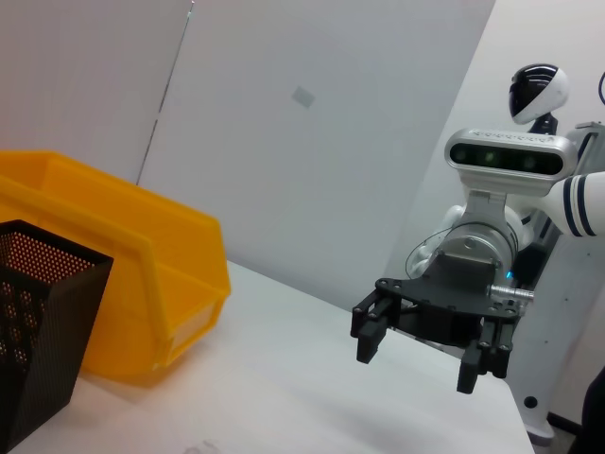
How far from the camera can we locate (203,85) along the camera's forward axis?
0.850m

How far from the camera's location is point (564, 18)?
7.483 ft

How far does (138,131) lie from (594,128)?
1.463m

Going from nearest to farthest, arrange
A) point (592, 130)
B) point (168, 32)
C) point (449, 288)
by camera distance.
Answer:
point (449, 288) → point (168, 32) → point (592, 130)

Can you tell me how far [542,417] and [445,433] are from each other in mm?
1847

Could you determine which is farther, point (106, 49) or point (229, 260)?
point (229, 260)

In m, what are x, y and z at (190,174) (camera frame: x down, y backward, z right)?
(-0.084, -0.874, -0.160)

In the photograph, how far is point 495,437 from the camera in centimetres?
59.8

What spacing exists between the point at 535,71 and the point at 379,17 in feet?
4.173

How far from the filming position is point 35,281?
310 mm

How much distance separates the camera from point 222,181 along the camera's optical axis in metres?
0.869

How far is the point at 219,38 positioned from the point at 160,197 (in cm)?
38.5

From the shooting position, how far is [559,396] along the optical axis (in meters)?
2.551

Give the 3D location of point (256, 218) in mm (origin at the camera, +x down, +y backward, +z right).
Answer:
(-16, -871, -60)

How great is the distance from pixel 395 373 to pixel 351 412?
0.145 metres

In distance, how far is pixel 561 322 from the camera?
81.91 inches

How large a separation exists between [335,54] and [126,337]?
541mm

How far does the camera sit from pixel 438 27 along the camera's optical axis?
79.4cm

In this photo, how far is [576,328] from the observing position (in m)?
2.077

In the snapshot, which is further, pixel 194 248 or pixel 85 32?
pixel 85 32

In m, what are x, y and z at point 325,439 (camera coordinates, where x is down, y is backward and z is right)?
(0.172, -0.475, 0.024)

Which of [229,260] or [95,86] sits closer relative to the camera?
[95,86]

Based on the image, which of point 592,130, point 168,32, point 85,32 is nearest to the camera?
point 85,32
